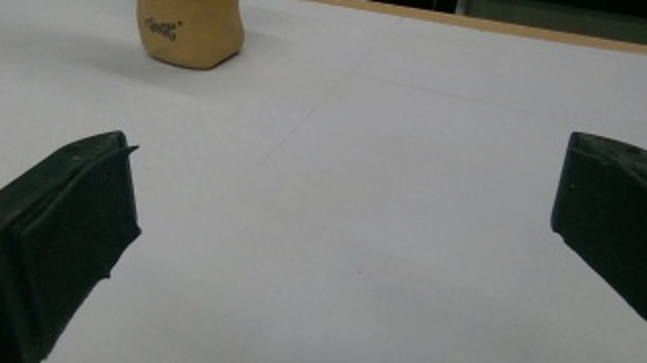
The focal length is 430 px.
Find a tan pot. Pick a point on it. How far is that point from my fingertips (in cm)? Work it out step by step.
Where the fingertips would meet: at (340, 159), depth ≈ 11.2 cm
Tan pot: at (186, 0), depth ≈ 30.5 cm
Forward = object depth - fingertip depth = 30.5 - 11.2 = 19.3 cm
Right of the fingertips ≈ -9.5 cm
Down from the fingertips ≈ -10.1 cm
Straight-line distance = sqrt(forward^2 + right^2 + down^2) = sqrt(19.3^2 + (-9.5)^2 + (-10.1)^2) = 23.8 cm
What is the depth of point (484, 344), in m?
0.154
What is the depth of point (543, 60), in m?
0.358
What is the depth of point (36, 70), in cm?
33.4
